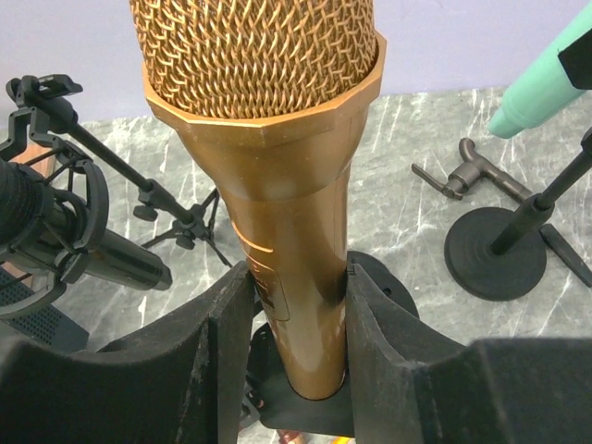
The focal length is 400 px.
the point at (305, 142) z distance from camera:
7.5cm
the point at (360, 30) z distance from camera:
7.2cm
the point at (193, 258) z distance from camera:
51.9cm
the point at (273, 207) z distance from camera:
9.2cm
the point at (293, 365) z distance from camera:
17.9cm
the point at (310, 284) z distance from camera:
12.2cm
